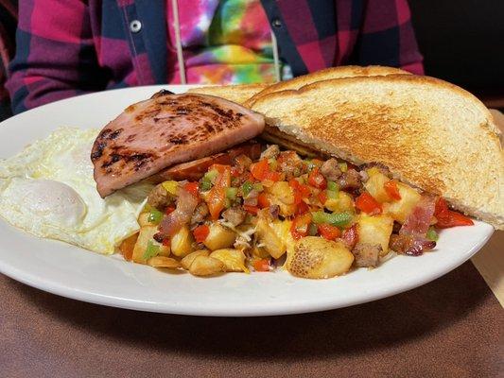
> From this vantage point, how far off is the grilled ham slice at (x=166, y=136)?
41.0 cm or so.
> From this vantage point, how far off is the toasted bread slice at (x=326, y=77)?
50.6 cm or so.
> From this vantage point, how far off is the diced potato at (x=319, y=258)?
36.1 cm or so.
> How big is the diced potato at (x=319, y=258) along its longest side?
Somewhere around 3.0 cm.
